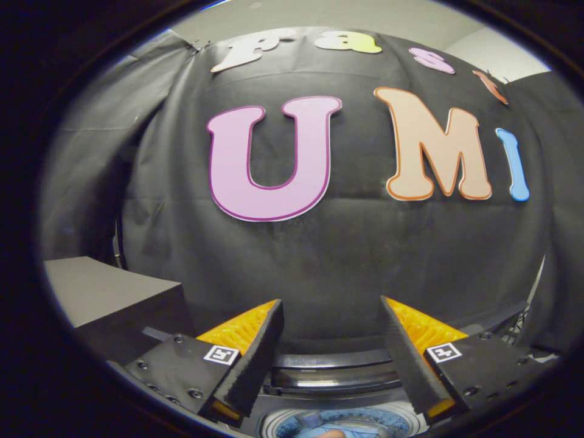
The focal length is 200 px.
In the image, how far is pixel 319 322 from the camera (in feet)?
1.298

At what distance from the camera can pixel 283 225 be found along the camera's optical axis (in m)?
0.403

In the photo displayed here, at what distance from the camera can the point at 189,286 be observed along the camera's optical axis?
1.514 ft

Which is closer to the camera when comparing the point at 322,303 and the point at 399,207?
the point at 399,207

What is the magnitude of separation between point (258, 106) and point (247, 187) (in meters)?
0.233

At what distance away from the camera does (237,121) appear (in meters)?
0.416

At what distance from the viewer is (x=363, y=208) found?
1.208 feet

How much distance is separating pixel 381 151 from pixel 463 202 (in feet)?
0.791

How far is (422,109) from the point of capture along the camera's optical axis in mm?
321

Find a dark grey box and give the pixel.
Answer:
(111, 297)

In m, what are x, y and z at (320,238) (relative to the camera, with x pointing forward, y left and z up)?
(0.389, -0.055, -0.043)

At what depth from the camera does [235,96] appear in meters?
0.420

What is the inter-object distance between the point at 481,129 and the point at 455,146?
0.614 ft

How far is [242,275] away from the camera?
1.405 feet

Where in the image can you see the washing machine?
(336, 376)

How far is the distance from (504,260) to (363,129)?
1.897ft

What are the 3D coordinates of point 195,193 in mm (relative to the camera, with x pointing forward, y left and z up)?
(449, 241, 71)

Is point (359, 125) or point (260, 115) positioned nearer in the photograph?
point (359, 125)

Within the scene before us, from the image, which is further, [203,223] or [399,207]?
[203,223]
